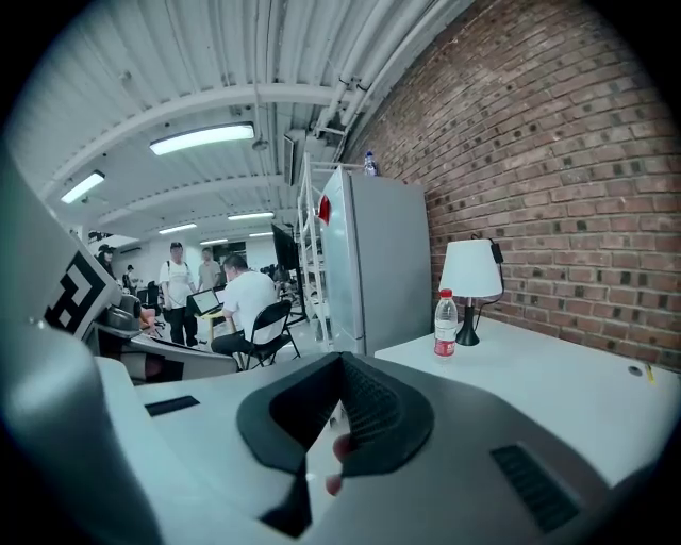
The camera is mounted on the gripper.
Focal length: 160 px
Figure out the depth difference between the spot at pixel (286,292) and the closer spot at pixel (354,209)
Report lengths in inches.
145.5 in, approximately.

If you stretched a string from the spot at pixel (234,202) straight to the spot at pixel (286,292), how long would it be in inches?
Estimated: 107.5 in.

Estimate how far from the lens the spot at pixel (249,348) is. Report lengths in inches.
Depth: 44.1 in.

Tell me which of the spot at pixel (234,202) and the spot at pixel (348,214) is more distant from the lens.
That would be the spot at pixel (234,202).

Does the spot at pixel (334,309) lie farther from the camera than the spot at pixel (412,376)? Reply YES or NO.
YES

